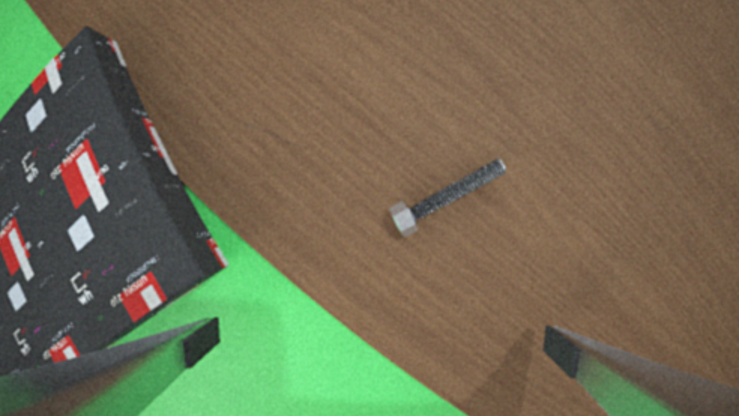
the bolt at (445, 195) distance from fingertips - 0.051 meters
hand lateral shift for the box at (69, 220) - left 0.110 meters
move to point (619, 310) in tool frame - right 0.092 meters, up 0.002 meters and forward 0.010 meters
